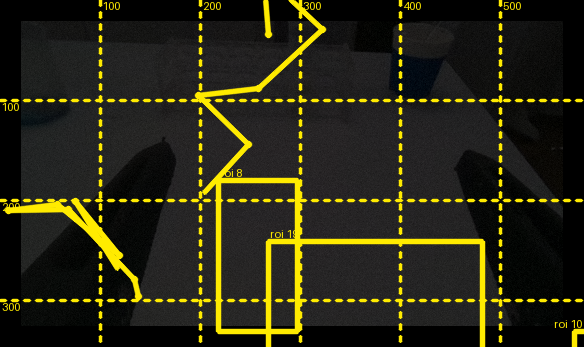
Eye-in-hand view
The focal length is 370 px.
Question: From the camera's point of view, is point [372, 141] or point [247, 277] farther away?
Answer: Point [372, 141]

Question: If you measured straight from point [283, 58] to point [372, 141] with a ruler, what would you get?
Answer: 16.4 centimetres

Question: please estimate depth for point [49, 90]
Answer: 43.6 centimetres

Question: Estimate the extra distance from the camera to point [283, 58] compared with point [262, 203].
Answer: 13.5 centimetres

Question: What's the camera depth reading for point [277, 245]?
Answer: 32.0 centimetres

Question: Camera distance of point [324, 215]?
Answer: 35.0 centimetres

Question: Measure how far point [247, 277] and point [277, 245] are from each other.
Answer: 4.0 centimetres

